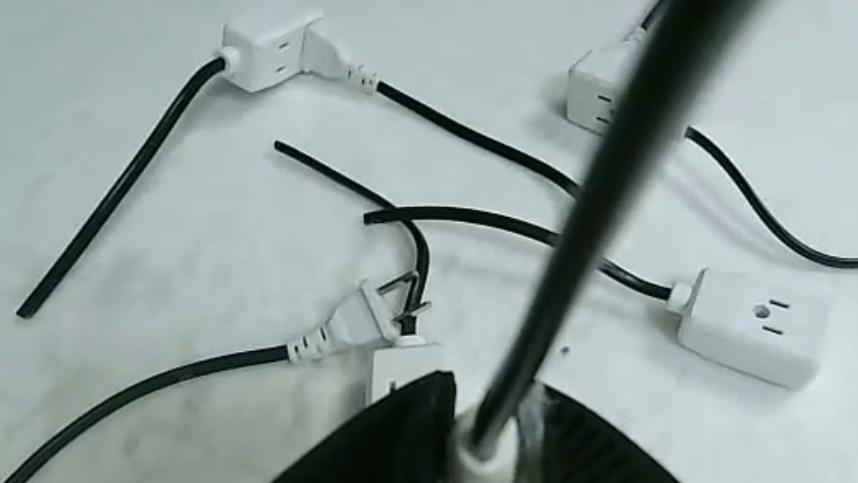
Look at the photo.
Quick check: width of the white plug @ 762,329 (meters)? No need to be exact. 0.03 m
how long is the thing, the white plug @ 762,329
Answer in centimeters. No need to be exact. 5 cm
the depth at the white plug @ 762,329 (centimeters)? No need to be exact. 26 cm
